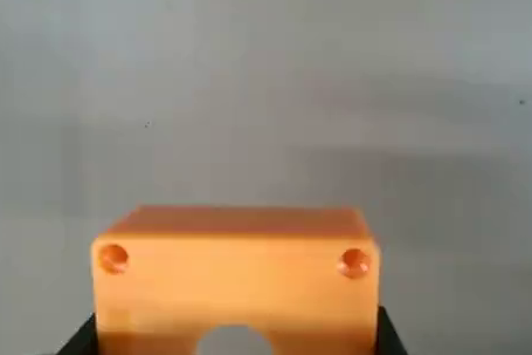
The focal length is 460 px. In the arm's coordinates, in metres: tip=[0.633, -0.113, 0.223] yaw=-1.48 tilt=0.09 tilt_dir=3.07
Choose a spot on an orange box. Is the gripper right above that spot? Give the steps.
Orange box: pixel (179, 273)
Where the gripper would land: (244, 316)
Offset right in the picture ≈ -0.014 m
Offset up in the picture ≈ 0.030 m
Picture right, in the arm's axes = (cos(yaw), sin(yaw)) = (cos(-1.48), sin(-1.48)) = (0.091, -0.996)
Picture up, in the arm's axes = (-sin(yaw), cos(yaw)) = (0.996, 0.091)
Move = offset right · picture right + offset up · picture up = -0.014 · (0.091, -0.996) + 0.030 · (0.996, 0.091) = (0.029, 0.017) m
Goal = tip + move = (0.633, -0.113) + (0.029, 0.017) = (0.662, -0.096) m
Length of the move = √(0.029² + 0.017²) = 0.034 m
Lined up (within 0.02 m)? 0.034 ≥ 0.02, so no
